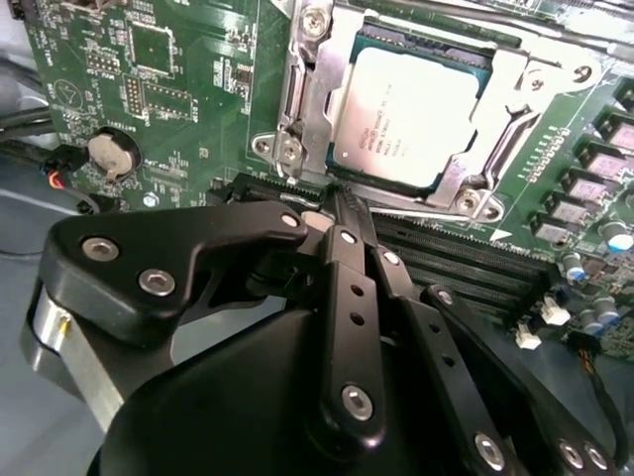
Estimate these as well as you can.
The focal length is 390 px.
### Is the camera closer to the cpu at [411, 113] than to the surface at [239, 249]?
No

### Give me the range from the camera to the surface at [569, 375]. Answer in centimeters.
19 cm

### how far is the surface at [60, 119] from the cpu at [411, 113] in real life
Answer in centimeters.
15 cm

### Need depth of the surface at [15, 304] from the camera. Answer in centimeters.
16 cm

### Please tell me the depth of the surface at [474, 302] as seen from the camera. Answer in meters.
0.19 m

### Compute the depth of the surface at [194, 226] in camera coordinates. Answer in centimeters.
9 cm

